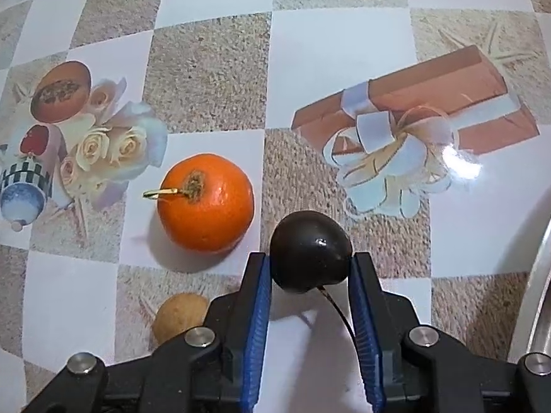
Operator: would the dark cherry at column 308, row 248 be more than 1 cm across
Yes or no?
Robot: Yes.
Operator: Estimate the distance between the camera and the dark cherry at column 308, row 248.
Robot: 11.3 cm.
